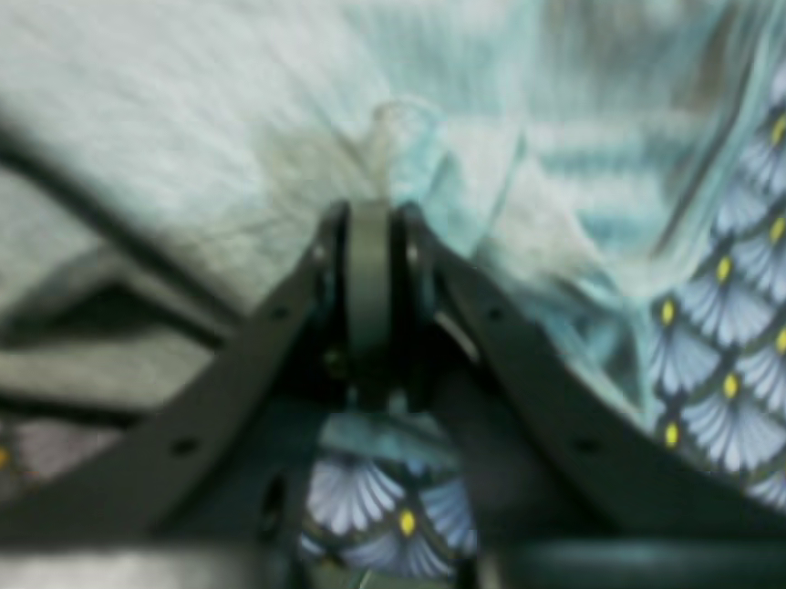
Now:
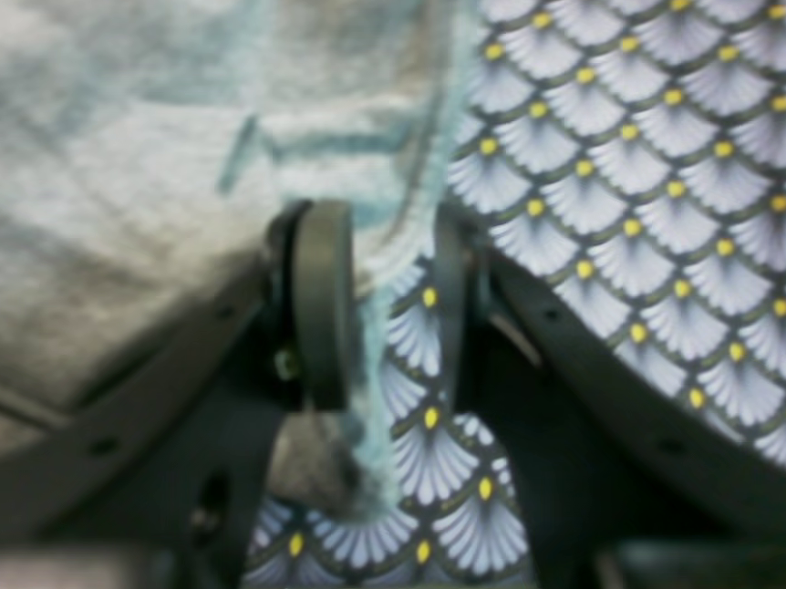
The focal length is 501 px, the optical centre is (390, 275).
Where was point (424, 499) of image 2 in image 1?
hidden
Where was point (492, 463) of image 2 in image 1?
hidden
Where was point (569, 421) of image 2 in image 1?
on the gripper
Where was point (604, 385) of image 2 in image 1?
on the gripper
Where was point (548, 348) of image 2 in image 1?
on the gripper
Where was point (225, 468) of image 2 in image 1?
on the gripper
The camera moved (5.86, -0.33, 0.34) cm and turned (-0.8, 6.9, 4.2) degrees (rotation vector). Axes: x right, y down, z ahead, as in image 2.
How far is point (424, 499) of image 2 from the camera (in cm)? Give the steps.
Same point in image 1: hidden, so can't triangulate
Depth ≈ 15.6 cm
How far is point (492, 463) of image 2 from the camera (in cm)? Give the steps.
Same point in image 1: hidden, so can't triangulate
Depth ≈ 16.2 cm
